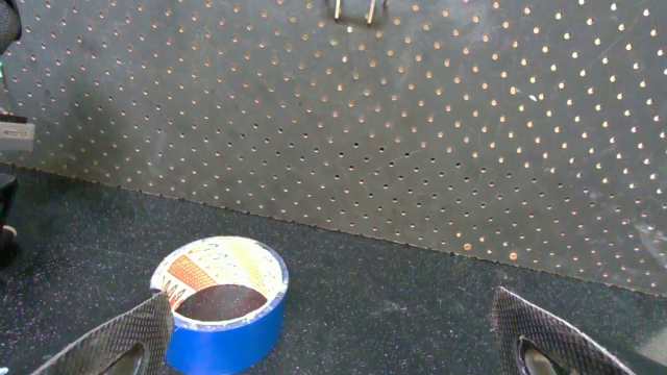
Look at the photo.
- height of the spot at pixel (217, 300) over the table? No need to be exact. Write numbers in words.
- zero centimetres
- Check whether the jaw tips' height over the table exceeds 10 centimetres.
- yes
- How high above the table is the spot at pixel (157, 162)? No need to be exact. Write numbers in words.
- four centimetres
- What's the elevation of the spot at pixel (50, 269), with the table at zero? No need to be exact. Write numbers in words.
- zero centimetres
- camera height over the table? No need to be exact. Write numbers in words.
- twenty-three centimetres
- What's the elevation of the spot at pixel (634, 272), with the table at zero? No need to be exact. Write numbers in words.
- two centimetres
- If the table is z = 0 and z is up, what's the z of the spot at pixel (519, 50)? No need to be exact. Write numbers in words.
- twenty-one centimetres
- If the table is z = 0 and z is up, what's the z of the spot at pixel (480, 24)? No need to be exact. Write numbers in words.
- twenty-three centimetres
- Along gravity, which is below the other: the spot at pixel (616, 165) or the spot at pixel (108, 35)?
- the spot at pixel (616, 165)
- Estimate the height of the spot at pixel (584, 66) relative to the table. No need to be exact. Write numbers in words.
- twenty-one centimetres
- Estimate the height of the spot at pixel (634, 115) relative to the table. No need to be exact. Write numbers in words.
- eighteen centimetres
